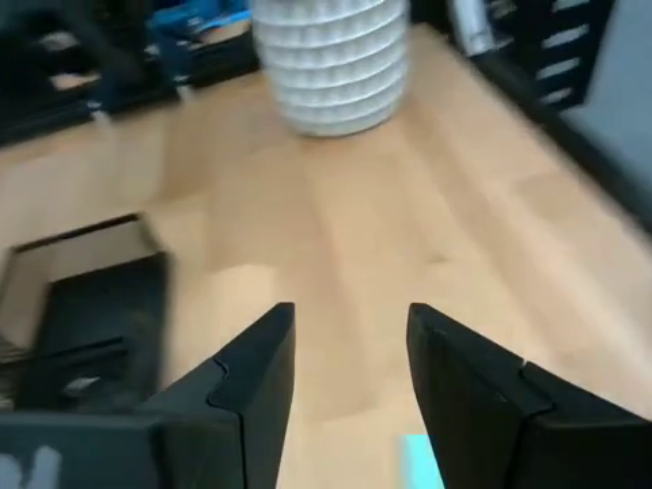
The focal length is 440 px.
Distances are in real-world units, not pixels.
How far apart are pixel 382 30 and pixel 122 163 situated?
28.9 centimetres

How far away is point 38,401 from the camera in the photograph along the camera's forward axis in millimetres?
231

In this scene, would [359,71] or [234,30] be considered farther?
[234,30]

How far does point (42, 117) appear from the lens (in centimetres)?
51.4

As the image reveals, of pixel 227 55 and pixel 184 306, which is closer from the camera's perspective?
pixel 184 306

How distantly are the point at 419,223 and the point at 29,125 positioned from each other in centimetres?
48.7

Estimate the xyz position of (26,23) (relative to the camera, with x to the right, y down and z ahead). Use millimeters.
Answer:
(-202, -149, 283)

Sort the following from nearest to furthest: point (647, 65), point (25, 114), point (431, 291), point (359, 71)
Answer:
point (431, 291) → point (359, 71) → point (25, 114) → point (647, 65)

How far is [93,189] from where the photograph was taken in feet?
1.398

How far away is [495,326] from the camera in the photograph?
0.262m

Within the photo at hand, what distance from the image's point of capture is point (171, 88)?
0.517 meters

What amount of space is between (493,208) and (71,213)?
0.373 meters

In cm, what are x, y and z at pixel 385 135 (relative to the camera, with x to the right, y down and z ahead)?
(5.3, -10.0, 40.6)

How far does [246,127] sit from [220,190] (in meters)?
0.099

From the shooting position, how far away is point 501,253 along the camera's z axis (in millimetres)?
297

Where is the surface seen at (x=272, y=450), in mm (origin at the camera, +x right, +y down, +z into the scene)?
(-10, 37, 77)

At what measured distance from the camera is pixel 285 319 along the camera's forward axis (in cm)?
9.2

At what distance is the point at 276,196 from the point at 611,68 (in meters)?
1.787

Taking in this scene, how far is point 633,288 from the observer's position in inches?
10.42

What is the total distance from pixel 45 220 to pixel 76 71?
6.00 inches

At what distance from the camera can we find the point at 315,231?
1.105 ft

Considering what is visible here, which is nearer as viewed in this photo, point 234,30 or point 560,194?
point 560,194

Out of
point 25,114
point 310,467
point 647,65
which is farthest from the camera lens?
point 647,65
